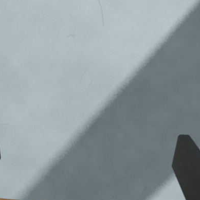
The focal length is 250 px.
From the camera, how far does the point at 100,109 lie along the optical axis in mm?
193

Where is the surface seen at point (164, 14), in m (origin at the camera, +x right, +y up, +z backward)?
(0.042, 0.056, -0.168)

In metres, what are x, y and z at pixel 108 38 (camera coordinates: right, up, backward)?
(0.006, 0.042, -0.173)

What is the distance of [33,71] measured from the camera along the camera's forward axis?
0.18 m

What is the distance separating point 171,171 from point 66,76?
0.395 ft

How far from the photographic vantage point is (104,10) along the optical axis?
0.17 m

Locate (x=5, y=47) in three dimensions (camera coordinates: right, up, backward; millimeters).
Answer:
(-67, 37, -175)

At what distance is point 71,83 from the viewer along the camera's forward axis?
18.5 centimetres

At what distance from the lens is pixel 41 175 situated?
0.22 metres

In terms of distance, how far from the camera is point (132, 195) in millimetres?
225

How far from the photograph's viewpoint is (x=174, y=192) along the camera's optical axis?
0.733 feet

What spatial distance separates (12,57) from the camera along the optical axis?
178mm

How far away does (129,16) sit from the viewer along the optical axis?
168mm
